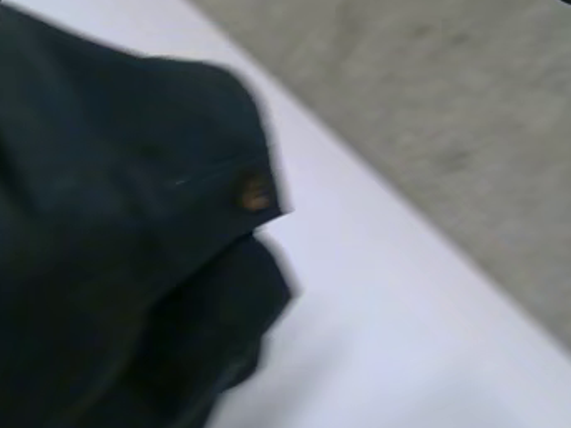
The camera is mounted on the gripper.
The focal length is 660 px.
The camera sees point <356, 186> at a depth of 67.1 centimeters.
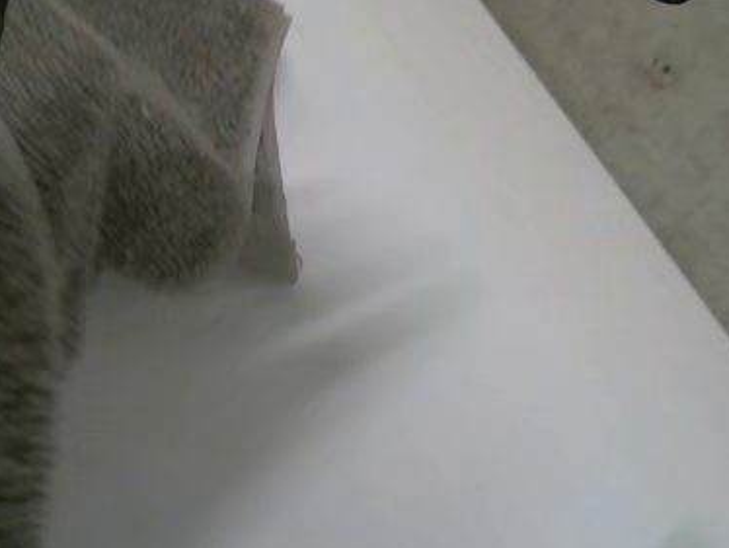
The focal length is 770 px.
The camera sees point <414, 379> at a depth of 31.4 centimeters.
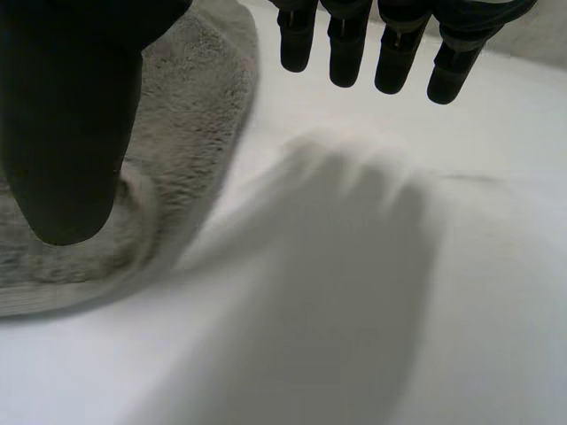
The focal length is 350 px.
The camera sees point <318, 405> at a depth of 10.9 centimeters.
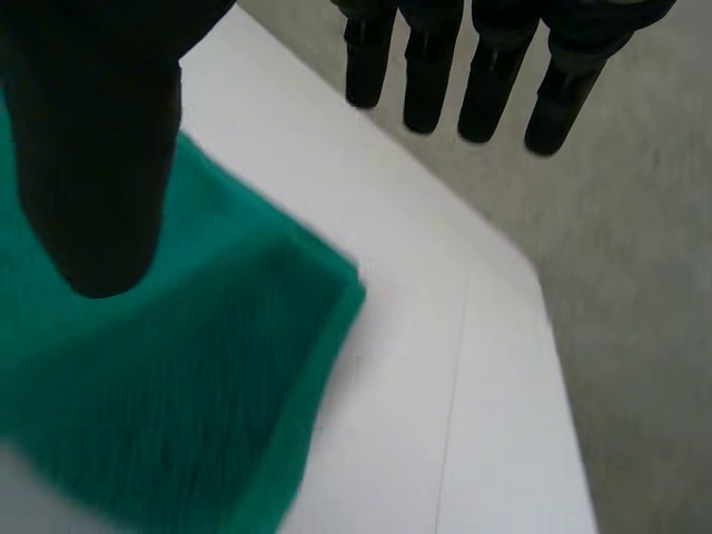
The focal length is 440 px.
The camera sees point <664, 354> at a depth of 67.0 centimeters.
